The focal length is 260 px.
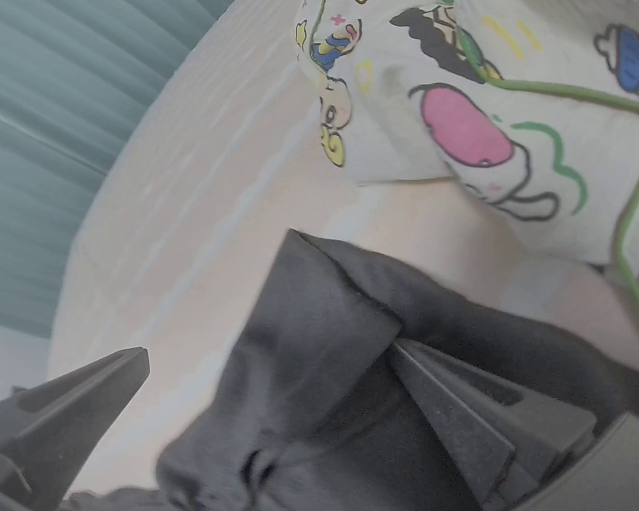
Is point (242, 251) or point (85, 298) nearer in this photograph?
point (242, 251)

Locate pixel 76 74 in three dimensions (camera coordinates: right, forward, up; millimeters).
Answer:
(-1064, 647, 811)

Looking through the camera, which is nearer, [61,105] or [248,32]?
[248,32]

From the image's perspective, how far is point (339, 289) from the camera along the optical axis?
0.103 meters

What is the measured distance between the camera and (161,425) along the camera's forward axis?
5.78 inches

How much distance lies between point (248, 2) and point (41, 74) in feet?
3.515

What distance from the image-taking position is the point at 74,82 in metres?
0.663

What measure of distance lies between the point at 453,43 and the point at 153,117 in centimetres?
75.9

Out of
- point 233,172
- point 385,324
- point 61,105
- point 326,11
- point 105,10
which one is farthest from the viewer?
point 61,105

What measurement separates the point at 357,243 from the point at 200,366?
121mm

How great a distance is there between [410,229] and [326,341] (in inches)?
2.14

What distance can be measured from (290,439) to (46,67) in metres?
1.530

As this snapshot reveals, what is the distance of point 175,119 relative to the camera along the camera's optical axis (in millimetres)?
377

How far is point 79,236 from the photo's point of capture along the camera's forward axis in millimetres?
757

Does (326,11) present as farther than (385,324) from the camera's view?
Yes

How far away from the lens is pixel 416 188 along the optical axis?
10.7cm

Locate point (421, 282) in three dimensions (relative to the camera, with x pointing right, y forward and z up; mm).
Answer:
(37, 93, -10)

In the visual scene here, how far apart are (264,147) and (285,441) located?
181mm

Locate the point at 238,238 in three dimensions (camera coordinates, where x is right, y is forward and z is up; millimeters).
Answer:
(-53, 164, 11)

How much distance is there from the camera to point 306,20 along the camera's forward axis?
0.129m

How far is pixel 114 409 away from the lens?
0.058m

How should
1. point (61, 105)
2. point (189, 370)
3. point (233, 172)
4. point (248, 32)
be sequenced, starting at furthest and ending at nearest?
1. point (61, 105)
2. point (248, 32)
3. point (233, 172)
4. point (189, 370)

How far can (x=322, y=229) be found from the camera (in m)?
0.129
